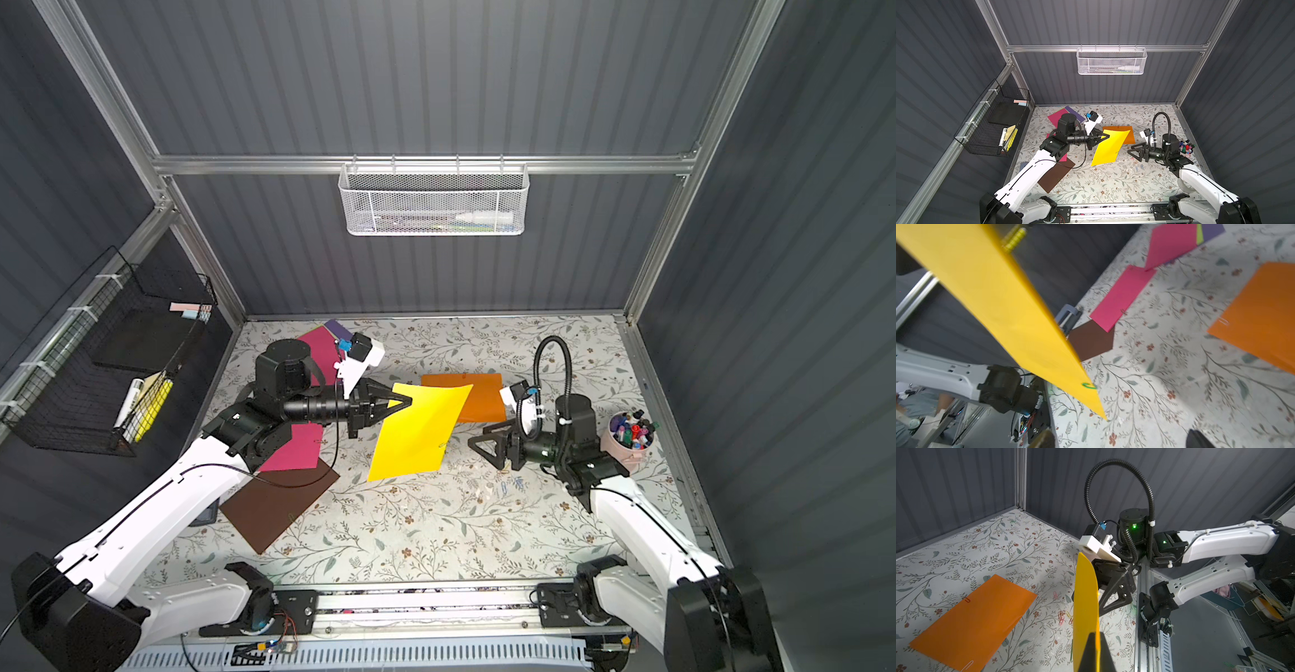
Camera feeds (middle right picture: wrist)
1. In this wrist-cam shot, is the green paperclip at (1089, 385) on the left or the right side of the fingers?
left
2. Please estimate how far the green paperclip at (1089, 385) lies ahead of the gripper tips along its pointing axis.
48 millimetres more.
